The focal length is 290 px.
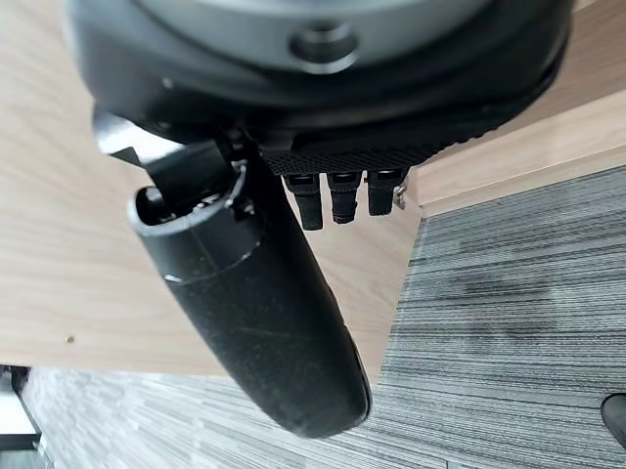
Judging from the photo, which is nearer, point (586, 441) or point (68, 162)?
point (68, 162)

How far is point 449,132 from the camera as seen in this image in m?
0.06

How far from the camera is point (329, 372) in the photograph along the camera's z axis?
0.263 feet

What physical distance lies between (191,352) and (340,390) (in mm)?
350

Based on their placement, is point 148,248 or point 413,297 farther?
point 413,297

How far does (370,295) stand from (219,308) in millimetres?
569

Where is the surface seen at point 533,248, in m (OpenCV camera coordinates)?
(0.442, 0.008, 0.585)

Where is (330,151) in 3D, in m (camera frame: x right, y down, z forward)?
(0.005, -0.023, 0.073)

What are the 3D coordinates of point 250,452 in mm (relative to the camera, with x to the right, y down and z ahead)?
(-175, 639, 921)

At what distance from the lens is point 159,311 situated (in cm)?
35.6

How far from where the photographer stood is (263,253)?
0.202 feet

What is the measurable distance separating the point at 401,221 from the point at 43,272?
0.59 m

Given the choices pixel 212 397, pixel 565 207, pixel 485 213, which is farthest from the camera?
pixel 212 397

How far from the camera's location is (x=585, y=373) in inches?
18.72

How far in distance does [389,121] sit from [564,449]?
0.66 meters

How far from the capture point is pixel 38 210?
11.10 inches

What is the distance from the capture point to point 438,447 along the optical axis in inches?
23.13

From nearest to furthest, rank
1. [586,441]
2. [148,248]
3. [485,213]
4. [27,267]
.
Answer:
[148,248]
[27,267]
[586,441]
[485,213]

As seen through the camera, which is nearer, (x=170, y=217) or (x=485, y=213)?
(x=170, y=217)

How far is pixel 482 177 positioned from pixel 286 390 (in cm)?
69.2

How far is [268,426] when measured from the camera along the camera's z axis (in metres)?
0.91

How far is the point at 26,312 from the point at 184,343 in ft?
0.51

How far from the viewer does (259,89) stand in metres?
0.05
